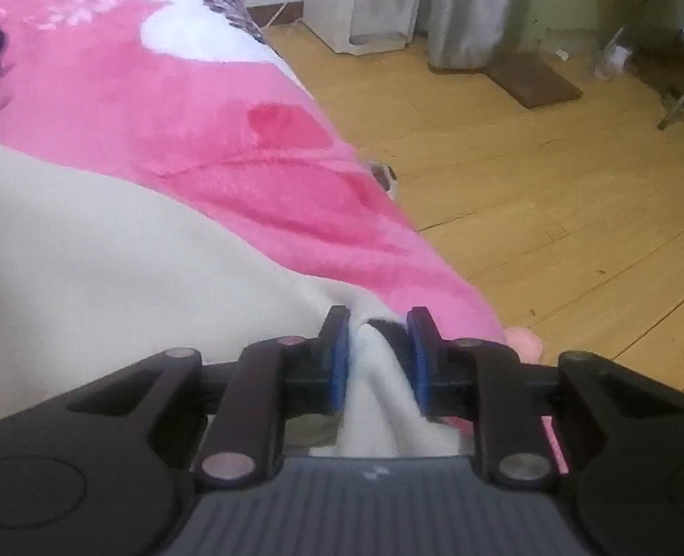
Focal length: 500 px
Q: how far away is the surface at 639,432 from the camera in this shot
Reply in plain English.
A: The surface at 639,432 has a depth from the camera of 6.1 cm.
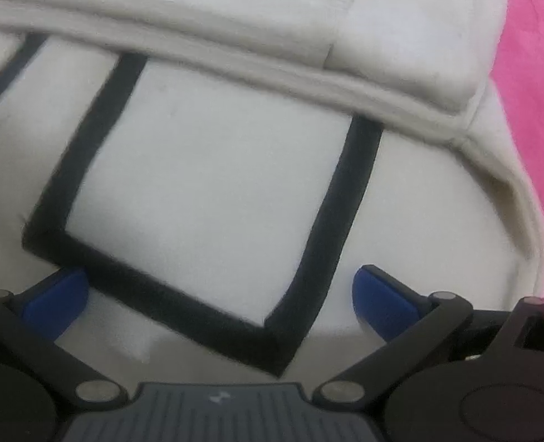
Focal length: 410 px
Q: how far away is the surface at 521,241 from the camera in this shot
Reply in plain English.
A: The surface at 521,241 has a depth from the camera of 16.2 cm.
